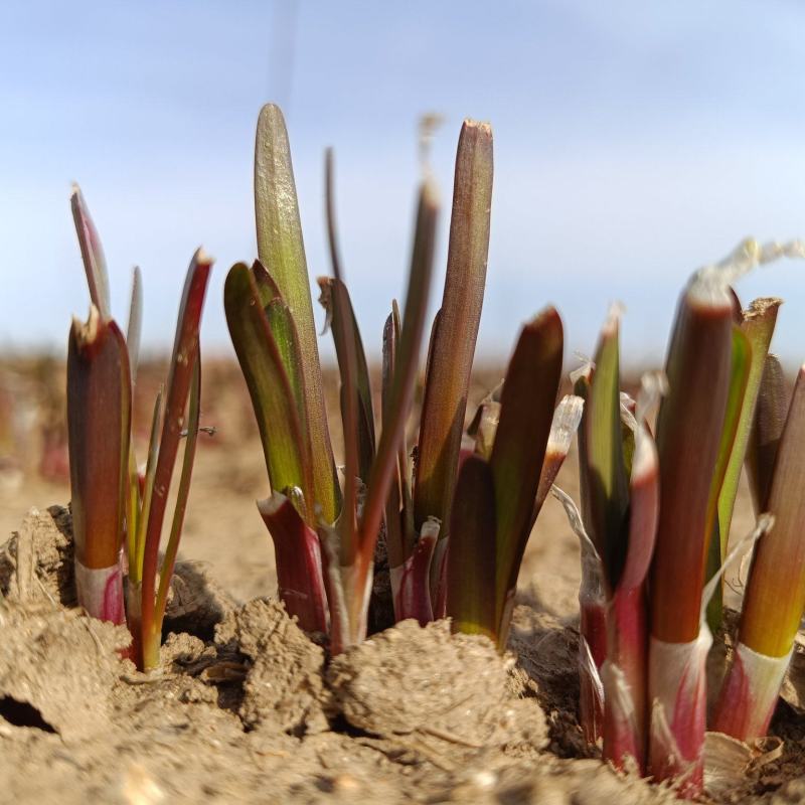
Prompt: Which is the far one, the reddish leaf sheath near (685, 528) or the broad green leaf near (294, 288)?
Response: The broad green leaf.

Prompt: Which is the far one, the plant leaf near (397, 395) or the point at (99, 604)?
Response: The point at (99, 604).

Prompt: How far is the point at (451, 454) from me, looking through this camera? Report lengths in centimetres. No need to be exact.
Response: 25 centimetres.

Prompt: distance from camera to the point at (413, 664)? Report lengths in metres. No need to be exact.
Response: 0.23 metres.

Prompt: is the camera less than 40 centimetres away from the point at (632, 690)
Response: Yes.

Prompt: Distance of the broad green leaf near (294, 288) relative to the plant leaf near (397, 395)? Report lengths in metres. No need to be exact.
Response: 0.05 metres.

